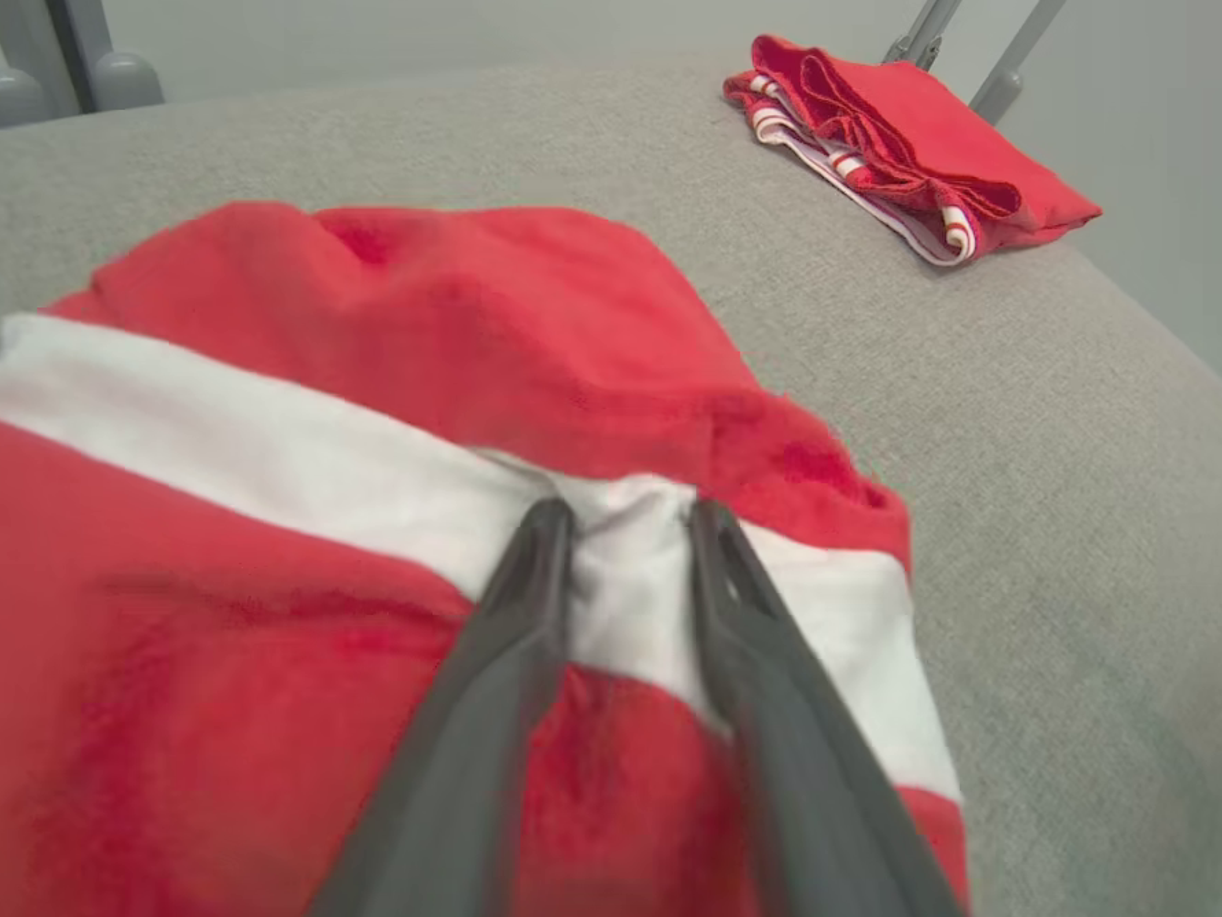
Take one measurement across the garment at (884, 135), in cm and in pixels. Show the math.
True span ≈ 18.6 cm
Endpoints: (753, 42), (1036, 244)
Span in the image = sqrt((1036 - 753)^2 + (244 - 42)^2) = 348 px
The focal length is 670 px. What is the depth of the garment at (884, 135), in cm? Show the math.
Distance from the camera = focal length * true span / span in the image = 670 * 18.6 / 348 = 35.8 cm
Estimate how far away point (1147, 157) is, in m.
0.867
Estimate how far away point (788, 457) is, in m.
0.113
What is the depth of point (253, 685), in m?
0.083
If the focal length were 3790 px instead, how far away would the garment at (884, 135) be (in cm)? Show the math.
Distance from the camera = focal length * true span / span in the image = 3790 * 18.6 / 348 = 202.6 cm
